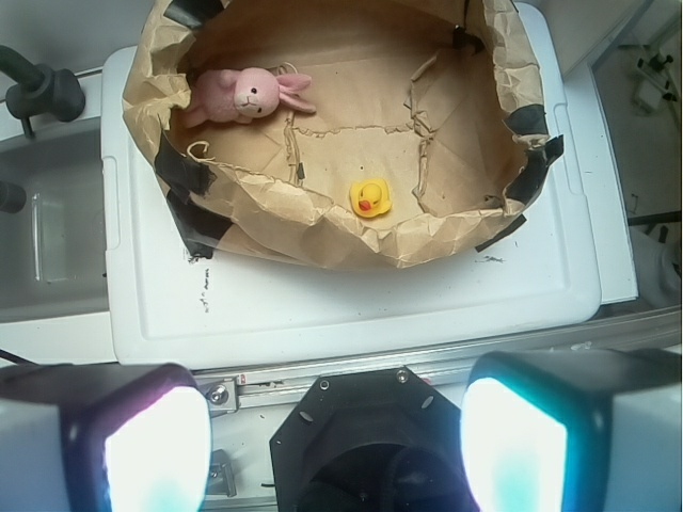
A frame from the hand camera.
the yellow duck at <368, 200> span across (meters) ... 0.032
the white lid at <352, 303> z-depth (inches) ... 11.3
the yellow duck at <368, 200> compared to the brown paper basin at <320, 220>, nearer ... brown paper basin
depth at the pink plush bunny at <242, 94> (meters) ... 0.267
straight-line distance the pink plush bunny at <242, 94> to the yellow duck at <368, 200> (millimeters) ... 127
